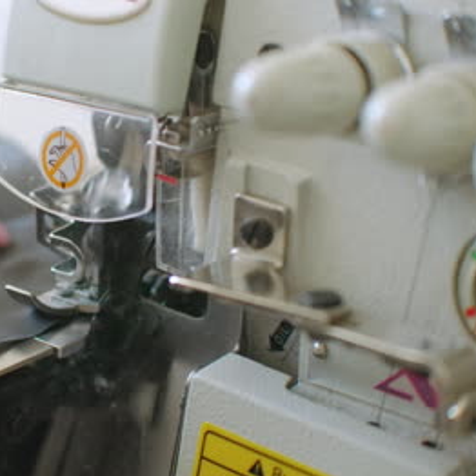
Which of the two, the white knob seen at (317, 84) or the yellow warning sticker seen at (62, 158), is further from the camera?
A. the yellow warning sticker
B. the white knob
A. the yellow warning sticker
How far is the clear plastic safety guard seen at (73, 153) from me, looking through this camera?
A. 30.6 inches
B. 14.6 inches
B. 14.6 inches
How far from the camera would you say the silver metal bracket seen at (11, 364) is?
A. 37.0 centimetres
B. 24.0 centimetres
A. 37.0 centimetres
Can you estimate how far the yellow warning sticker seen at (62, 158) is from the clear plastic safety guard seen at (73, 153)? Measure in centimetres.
0.4 centimetres
